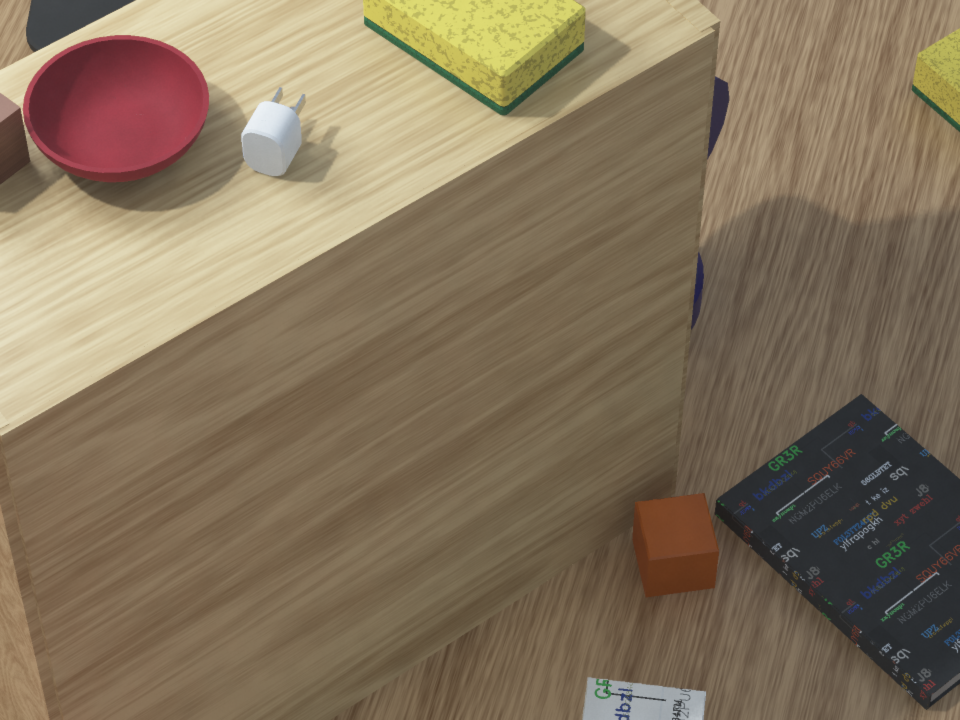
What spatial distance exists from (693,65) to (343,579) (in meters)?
0.367

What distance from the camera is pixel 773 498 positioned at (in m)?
1.863

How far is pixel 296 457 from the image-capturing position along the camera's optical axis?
1.554m

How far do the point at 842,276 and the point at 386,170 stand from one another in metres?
0.602

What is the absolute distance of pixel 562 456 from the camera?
1.746m

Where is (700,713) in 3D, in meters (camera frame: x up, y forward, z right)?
(-0.205, 1.685, 0.128)

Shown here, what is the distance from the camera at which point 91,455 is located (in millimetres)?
1432

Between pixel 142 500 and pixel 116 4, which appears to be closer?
pixel 142 500

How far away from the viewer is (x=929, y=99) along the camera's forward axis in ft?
6.853

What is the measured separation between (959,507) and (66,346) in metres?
0.688

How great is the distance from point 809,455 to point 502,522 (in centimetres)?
24.2

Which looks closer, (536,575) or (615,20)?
(615,20)

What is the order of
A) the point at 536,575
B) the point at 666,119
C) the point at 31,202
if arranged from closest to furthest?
the point at 31,202 → the point at 666,119 → the point at 536,575

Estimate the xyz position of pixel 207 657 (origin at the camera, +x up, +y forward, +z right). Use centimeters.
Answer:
(-16.8, 163.7, -15.4)

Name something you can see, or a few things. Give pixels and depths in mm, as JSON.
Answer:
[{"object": "cube", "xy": [675, 545], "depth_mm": 1808}, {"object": "book", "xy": [864, 540], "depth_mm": 1844}]

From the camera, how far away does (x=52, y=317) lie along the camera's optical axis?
1.417 m

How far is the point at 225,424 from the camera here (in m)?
1.489

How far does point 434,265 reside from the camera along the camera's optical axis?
4.967 feet
